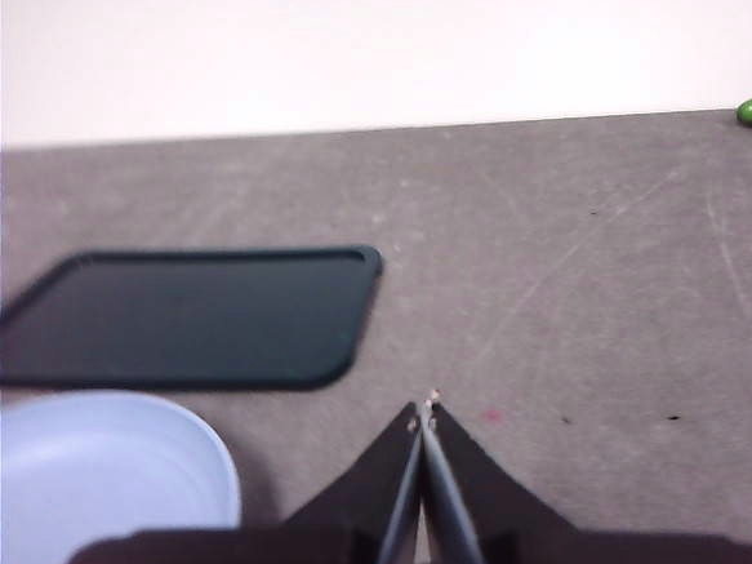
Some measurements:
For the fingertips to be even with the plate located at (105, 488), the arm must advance 12.9 cm.
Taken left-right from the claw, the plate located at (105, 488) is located 15.5 cm to the left.
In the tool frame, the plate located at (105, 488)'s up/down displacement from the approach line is 11.4 cm down.
